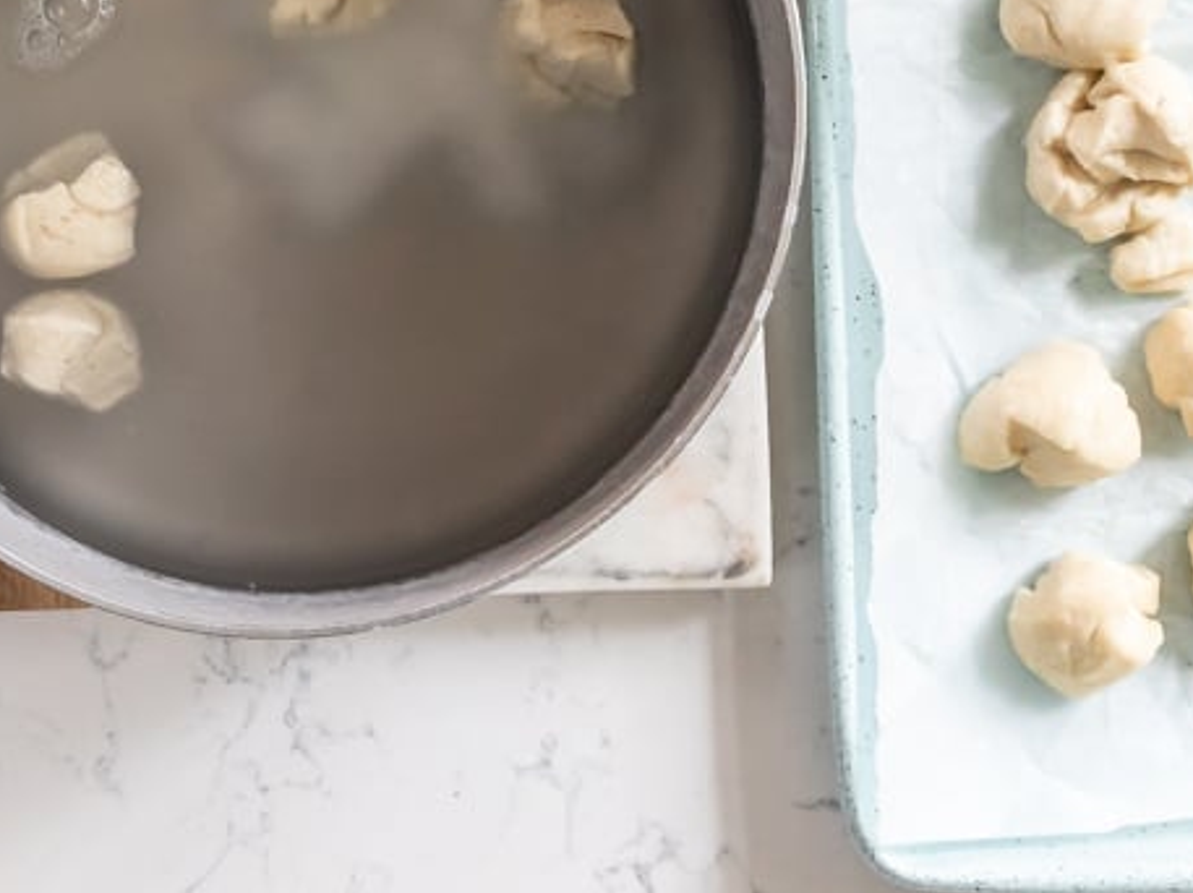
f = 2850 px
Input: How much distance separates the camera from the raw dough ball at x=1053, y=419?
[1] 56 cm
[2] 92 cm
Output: 1
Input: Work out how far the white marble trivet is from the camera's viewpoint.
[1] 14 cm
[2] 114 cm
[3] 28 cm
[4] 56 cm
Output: 4
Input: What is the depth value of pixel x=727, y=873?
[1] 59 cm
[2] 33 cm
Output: 1
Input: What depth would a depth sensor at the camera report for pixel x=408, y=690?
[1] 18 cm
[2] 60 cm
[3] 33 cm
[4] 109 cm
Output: 2
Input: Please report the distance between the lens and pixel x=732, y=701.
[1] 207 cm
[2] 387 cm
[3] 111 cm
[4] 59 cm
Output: 4
